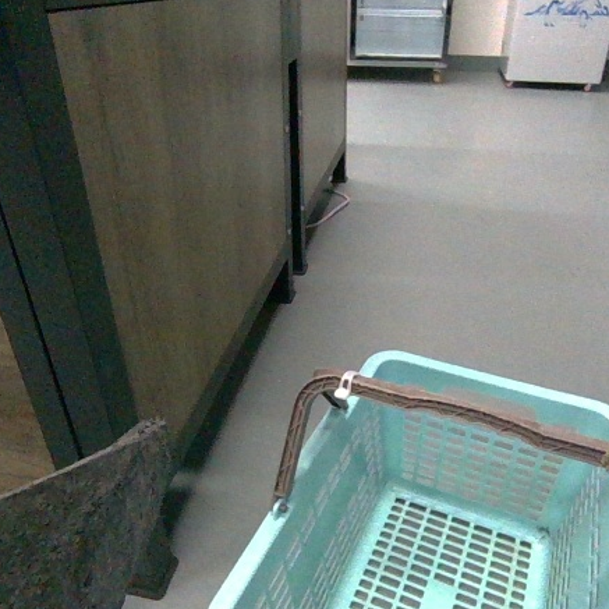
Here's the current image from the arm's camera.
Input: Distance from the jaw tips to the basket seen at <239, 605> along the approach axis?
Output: Something like 15.8 centimetres.
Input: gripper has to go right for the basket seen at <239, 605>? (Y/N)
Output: N.
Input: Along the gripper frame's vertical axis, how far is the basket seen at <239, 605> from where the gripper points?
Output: Move 30.4 centimetres down.
